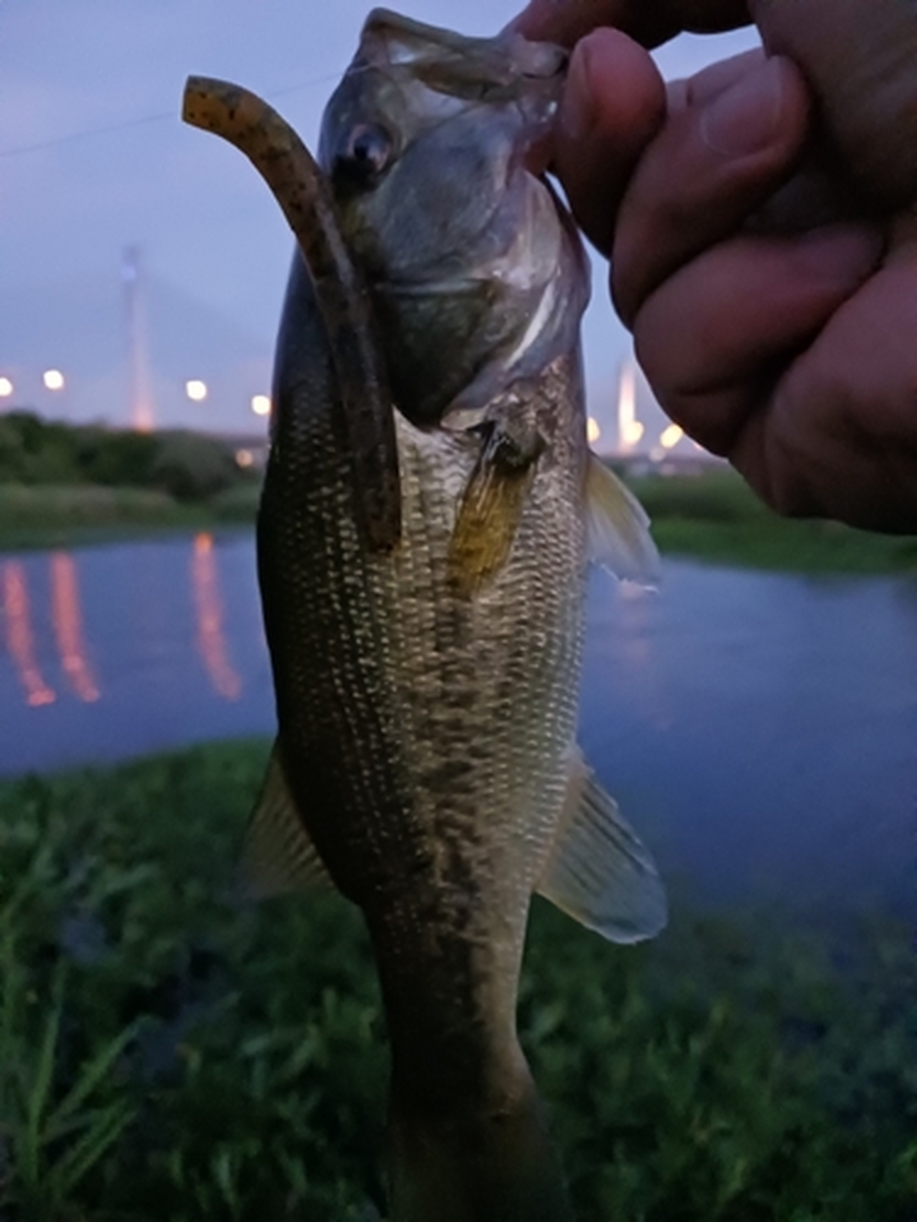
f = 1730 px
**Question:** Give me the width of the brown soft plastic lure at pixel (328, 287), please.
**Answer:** 0.008 m wide.

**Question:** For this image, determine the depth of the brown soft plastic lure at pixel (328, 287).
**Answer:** Close to 0.339 m.

